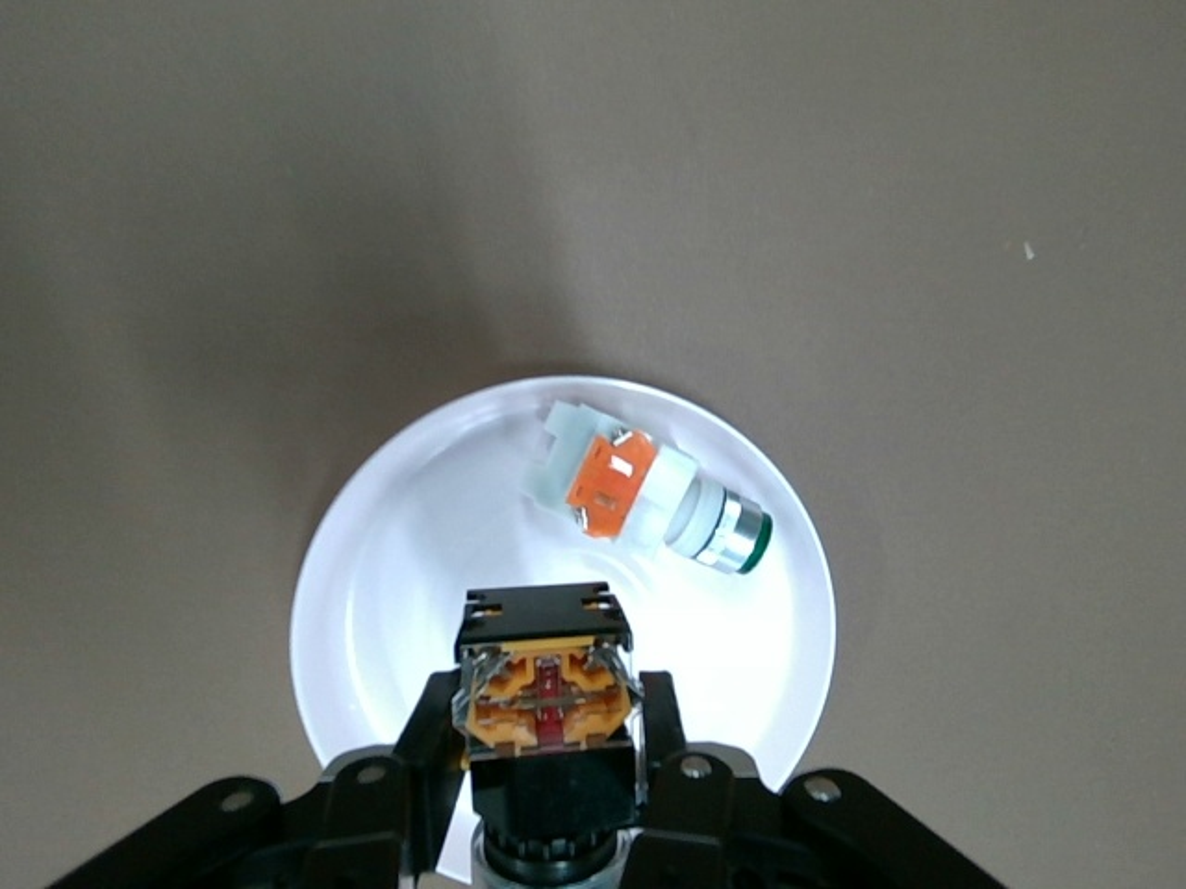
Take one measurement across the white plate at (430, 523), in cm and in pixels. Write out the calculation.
Actual size ~ 17.8 cm
Edge pixels: (304, 563), (831, 589)
Size in pixels = sqrt((831 - 304)**2 + (589 - 563)**2) = 528 px
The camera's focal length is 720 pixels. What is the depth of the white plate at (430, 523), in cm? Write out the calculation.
Distance from the camera = focal length * actual size / size in pixels = 720 * 17.8 / 528 = 24.3 cm
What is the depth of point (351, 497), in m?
0.230
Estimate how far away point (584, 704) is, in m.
0.137
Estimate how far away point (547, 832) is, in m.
0.136
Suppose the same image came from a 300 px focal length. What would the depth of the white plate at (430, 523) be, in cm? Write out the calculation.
Distance from the camera = focal length * actual size / size in pixels = 300 * 17.8 / 528 = 10.1 cm
